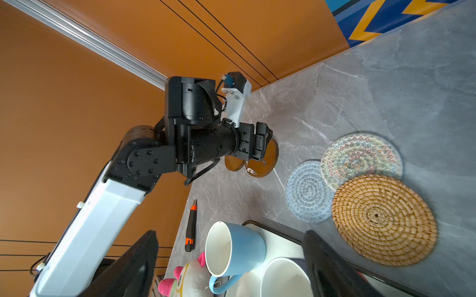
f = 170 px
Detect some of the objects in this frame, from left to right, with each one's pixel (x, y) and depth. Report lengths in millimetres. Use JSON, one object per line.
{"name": "pink and white plush toy", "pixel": [192, 280], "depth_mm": 394}
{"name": "light blue mug", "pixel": [233, 250], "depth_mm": 282}
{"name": "white tray", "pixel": [277, 245], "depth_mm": 328}
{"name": "white mug", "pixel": [282, 277], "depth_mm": 250}
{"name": "blue round woven coaster", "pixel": [309, 197], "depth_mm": 314}
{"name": "multicolored round woven coaster", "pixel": [350, 156], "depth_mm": 279}
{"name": "brown wooden coaster", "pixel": [385, 221], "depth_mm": 221}

